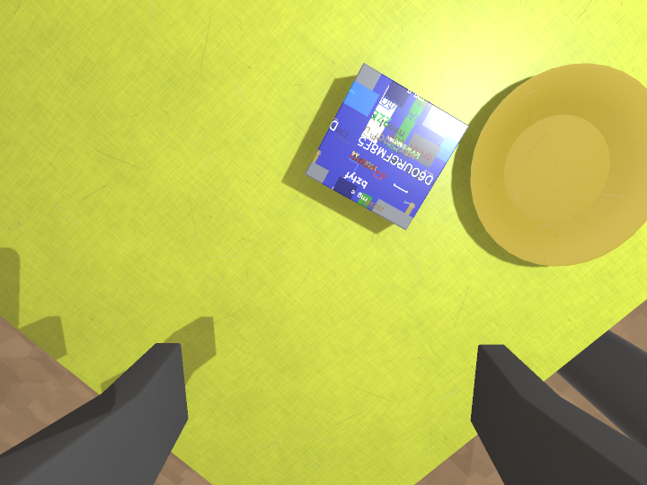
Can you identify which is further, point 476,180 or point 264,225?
point 264,225

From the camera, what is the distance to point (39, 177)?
298 millimetres

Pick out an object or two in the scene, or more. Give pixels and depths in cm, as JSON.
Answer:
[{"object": "plate", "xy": [564, 165], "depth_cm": 29.3}, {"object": "box", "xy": [385, 147], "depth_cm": 25.8}]

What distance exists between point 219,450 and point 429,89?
1.183 ft

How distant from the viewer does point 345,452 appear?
35.2 cm

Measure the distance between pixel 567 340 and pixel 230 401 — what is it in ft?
0.987

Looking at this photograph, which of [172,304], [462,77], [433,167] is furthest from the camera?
[172,304]

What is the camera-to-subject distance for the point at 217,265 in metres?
0.314

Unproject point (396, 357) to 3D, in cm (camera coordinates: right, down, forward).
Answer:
(6.4, 10.1, 33.2)

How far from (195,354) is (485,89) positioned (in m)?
0.319

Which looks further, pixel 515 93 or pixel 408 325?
pixel 408 325

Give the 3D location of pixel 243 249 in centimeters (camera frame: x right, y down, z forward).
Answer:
(-6.5, 0.6, 31.1)

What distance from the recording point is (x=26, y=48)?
10.97 inches

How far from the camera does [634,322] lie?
1300mm

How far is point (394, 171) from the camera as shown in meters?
0.262

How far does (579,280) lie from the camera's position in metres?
0.317

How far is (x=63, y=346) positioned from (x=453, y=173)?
359 mm

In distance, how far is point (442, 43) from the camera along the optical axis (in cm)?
27.8
